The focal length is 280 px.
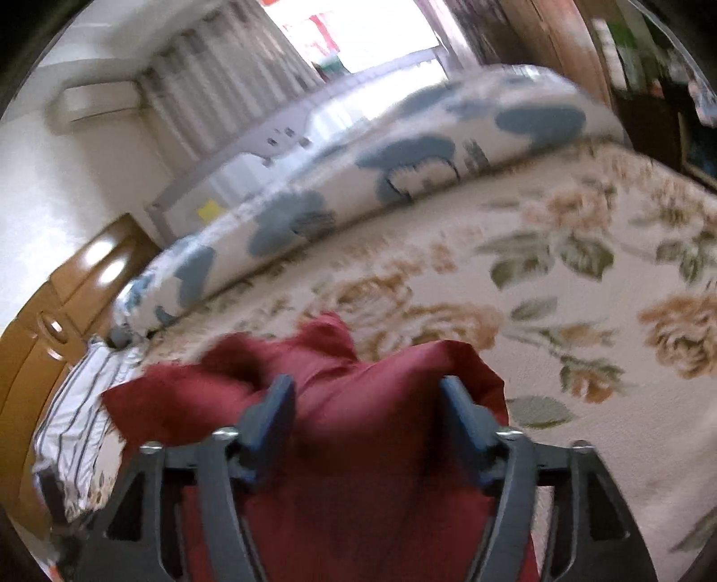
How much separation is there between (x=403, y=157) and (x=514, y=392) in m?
0.511

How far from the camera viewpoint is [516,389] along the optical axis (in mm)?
194

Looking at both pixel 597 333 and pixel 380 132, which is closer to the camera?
pixel 597 333

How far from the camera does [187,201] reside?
1.198 metres

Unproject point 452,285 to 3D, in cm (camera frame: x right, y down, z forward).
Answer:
(10.5, -2.6, 31.6)

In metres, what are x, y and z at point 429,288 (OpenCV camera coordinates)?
(0.081, -0.023, 0.333)

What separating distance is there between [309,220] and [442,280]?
36.2 cm

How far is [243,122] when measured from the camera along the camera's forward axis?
1.404 m

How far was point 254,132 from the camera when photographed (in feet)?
3.317

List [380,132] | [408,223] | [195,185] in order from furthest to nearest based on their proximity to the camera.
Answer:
[195,185]
[380,132]
[408,223]

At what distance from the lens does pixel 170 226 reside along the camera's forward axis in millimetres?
1264

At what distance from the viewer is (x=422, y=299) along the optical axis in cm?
32.4

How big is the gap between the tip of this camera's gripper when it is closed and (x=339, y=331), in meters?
0.163

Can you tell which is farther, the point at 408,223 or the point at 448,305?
the point at 408,223

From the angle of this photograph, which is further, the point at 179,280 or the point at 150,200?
the point at 150,200

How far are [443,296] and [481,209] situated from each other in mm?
210

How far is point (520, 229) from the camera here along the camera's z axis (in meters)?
0.332

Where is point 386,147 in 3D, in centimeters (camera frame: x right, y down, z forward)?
(5.1, -35.4, 53.8)

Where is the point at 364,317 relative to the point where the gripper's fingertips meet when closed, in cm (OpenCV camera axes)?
(0.0, -2.4, 22.0)

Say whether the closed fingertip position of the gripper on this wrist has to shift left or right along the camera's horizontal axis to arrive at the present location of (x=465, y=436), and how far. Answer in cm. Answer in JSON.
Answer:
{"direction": "right", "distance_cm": 3.2}

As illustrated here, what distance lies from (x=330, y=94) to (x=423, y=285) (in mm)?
1096

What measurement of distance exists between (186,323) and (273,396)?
73.9 cm

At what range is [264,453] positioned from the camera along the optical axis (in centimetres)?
7.4

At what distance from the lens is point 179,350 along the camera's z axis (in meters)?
0.564

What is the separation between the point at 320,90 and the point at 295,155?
0.333 m

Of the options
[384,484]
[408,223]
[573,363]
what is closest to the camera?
[384,484]

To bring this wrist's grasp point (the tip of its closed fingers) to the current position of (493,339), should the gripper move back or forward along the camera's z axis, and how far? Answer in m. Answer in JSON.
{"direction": "forward", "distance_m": 0.111}
